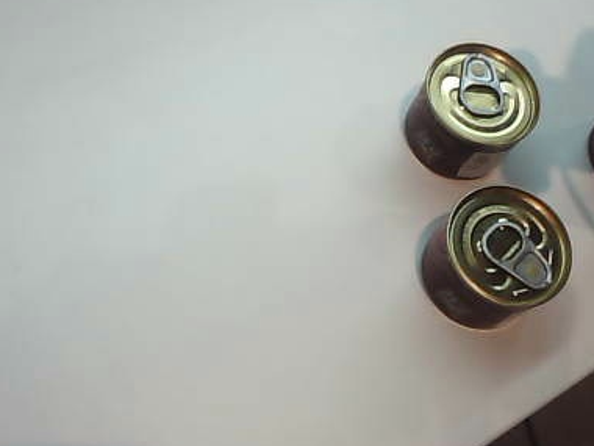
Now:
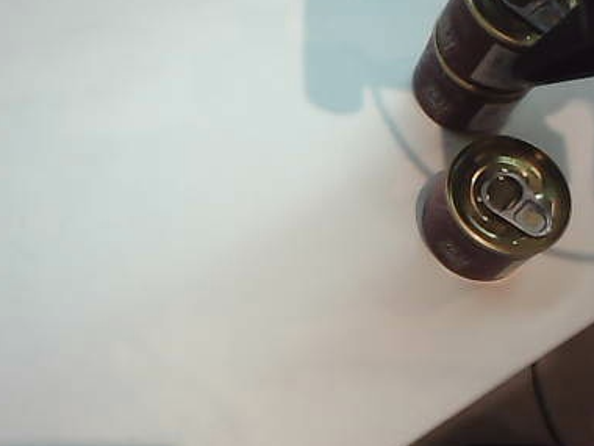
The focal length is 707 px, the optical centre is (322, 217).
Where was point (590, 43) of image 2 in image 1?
moved
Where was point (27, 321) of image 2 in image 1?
[15, 370]
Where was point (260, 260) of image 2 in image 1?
[255, 307]
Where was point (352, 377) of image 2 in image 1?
[348, 430]
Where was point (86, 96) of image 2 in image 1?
[80, 135]
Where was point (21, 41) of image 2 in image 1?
[14, 78]
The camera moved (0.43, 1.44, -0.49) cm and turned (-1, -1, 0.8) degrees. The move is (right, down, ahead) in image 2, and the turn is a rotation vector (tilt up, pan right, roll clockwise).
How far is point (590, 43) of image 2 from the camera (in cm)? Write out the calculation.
Match in image 1: it moved, so can't triangulate
Depth by eye ~ 24.6 cm
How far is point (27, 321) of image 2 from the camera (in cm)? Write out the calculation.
Match in image 1: (15, 370)
Lens distortion: small
Corrected for the turn = (15, 370) rotated by (1, 1, -0.8) degrees = (33, 360)
Disparity in y = 360 - 321 = 39 px
Pixels from centre = 360 - 217 = 143 px
Depth = (focal length * move down - pixels from centre * move ahead) / disparity = (707 * 1.44 - 143 * (-0.49)) / 39 = (1018.08 - (-70.07)) / 39 = 1088.15 / 39 = 27.9 cm
